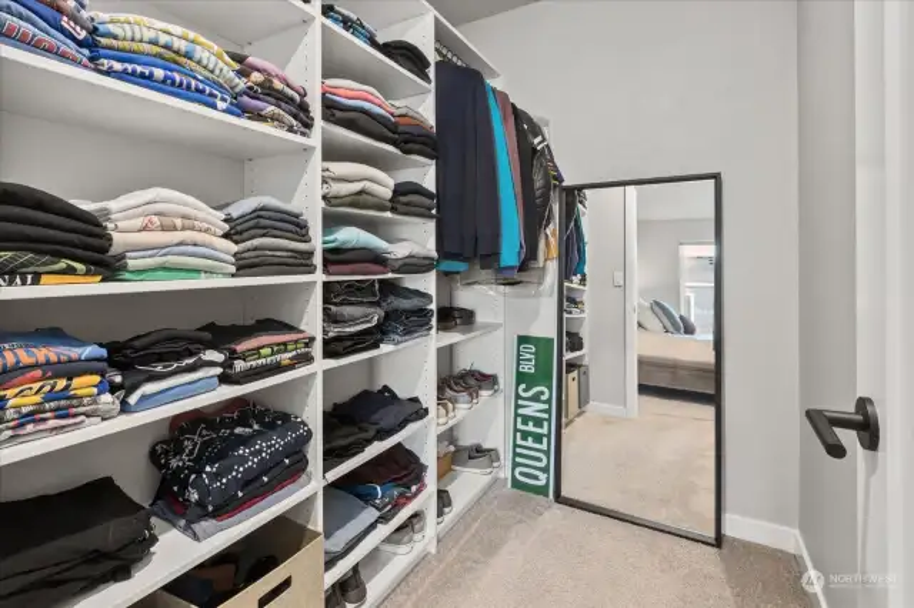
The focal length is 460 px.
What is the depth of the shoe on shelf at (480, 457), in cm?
259.6
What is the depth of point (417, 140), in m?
1.738
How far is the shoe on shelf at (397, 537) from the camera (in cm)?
184.3
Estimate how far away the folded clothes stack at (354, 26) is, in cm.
151.4
